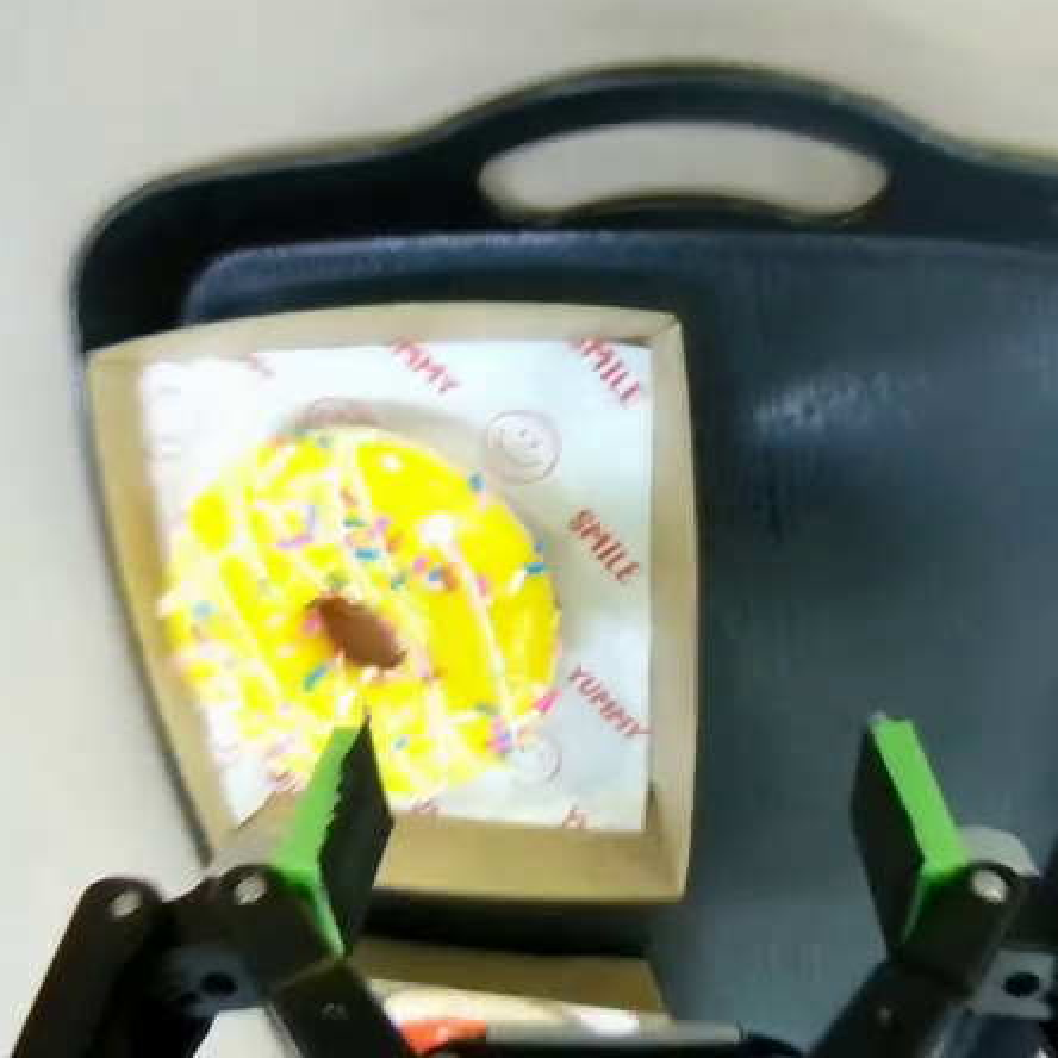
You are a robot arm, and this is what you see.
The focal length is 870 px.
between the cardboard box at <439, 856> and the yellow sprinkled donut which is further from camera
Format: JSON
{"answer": "cardboard box"}
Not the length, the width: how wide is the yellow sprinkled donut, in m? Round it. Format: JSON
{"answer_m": 0.09}
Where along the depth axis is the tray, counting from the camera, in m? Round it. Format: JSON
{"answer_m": 0.19}
